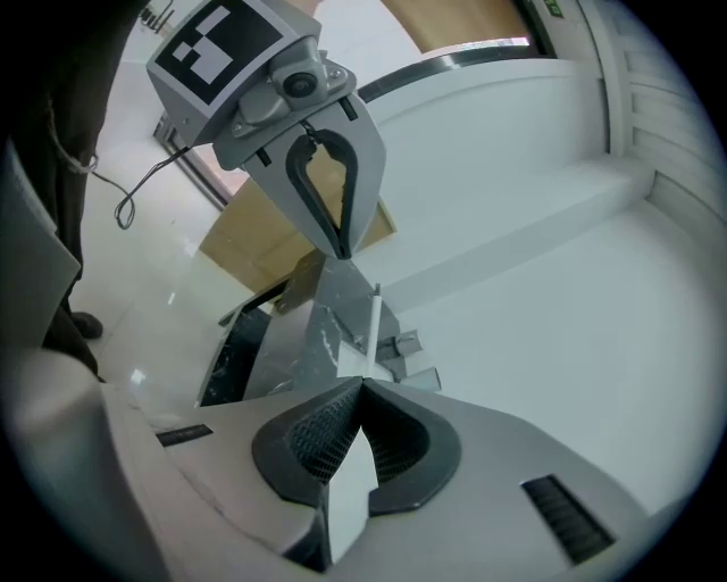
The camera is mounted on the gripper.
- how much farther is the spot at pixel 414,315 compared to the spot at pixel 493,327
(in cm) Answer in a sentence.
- The spot at pixel 414,315 is farther by 26.2 centimeters.
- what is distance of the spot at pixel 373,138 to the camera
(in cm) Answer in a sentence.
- It's about 9.4 centimeters away.
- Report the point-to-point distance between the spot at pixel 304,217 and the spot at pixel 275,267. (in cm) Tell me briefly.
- About 90.2 centimeters, straight-line.
